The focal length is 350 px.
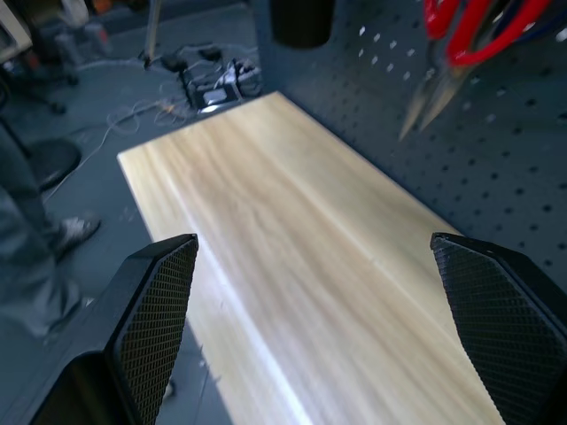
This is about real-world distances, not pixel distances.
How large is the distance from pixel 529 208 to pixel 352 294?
16.9 centimetres

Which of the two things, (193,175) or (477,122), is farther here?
(193,175)

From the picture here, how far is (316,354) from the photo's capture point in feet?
1.002

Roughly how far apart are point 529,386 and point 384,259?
1.004 ft

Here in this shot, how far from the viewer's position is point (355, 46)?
0.395 meters

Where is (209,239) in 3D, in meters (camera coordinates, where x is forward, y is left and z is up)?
(0.410, 0.081, -0.032)

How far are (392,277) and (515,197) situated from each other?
0.129 meters

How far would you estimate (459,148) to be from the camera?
0.327 metres

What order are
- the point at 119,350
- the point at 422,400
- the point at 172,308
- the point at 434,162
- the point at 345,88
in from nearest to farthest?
the point at 119,350 → the point at 172,308 → the point at 422,400 → the point at 434,162 → the point at 345,88

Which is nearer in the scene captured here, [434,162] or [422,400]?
[422,400]

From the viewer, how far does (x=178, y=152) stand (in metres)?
0.538

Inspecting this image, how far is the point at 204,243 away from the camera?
0.407 m

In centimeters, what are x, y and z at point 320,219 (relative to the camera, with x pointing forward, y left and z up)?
(41.5, -4.9, -0.8)

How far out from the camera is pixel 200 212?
0.443m

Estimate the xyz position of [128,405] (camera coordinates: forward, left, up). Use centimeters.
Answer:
(6.2, 2.7, -3.5)

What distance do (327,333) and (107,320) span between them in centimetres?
28.1

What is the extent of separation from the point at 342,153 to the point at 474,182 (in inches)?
7.84

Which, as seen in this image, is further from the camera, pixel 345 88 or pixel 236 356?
pixel 345 88

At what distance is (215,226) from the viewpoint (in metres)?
0.424

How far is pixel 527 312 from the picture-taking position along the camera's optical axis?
65 millimetres

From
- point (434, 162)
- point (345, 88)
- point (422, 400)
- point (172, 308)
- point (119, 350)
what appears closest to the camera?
point (119, 350)

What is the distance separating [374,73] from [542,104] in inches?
7.26

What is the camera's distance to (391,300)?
332 mm
